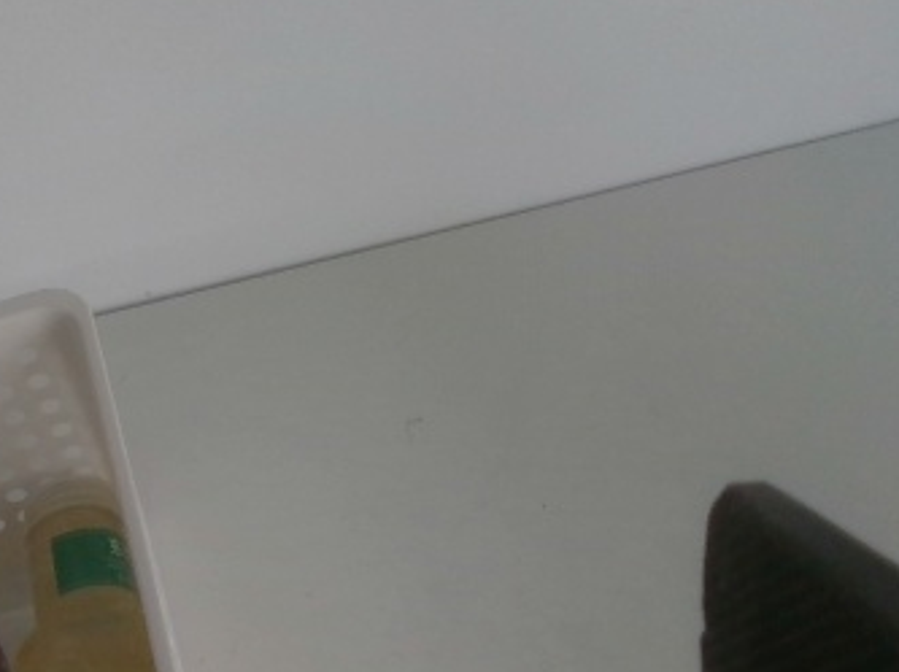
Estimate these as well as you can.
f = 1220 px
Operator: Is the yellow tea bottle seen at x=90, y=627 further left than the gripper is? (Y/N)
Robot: Y
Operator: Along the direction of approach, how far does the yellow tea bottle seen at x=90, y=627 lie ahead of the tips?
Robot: Around 29.0 cm to go.
